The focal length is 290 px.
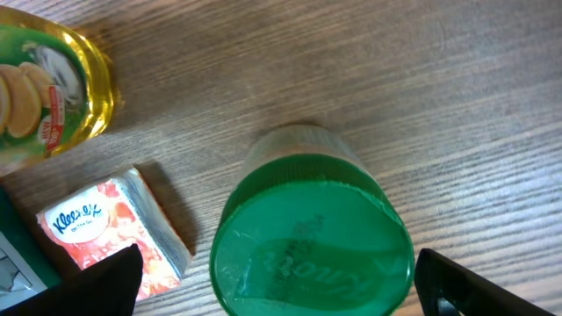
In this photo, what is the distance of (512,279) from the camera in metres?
0.188

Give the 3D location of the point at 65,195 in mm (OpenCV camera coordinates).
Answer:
(-134, 24, 178)

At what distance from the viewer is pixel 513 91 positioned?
15.1cm

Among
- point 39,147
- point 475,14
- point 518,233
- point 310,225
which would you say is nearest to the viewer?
point 310,225

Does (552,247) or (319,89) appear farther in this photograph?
(552,247)

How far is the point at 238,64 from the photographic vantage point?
15.1 cm

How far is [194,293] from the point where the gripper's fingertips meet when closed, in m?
0.134

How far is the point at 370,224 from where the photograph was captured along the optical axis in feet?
0.273

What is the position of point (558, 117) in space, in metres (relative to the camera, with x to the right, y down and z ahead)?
(0.154, -0.022, 0.155)

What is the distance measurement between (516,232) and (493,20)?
12.8 centimetres

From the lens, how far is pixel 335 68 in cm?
15.1

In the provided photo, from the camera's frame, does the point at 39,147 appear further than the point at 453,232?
No

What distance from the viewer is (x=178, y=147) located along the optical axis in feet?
0.545

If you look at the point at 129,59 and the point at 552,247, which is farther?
the point at 552,247

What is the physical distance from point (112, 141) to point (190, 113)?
0.167ft

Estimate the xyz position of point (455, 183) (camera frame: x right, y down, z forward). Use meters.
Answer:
(0.106, 0.016, 0.168)

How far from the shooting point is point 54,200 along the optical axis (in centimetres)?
17.9

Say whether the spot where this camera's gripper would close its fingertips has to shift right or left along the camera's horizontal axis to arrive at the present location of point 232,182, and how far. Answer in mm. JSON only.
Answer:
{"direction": "left", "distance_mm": 27}

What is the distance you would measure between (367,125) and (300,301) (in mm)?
103

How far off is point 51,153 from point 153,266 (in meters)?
0.079

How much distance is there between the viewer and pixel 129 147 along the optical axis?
0.548 ft

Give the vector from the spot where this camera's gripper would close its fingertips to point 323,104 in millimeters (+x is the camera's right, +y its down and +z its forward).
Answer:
(25, -64, 62)

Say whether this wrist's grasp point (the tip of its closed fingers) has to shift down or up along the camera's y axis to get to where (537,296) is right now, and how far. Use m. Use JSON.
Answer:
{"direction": "down", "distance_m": 0.059}

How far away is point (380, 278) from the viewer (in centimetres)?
8.7

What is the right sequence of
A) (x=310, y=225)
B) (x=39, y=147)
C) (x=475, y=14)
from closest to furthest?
(x=310, y=225)
(x=39, y=147)
(x=475, y=14)

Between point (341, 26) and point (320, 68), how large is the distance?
23 mm
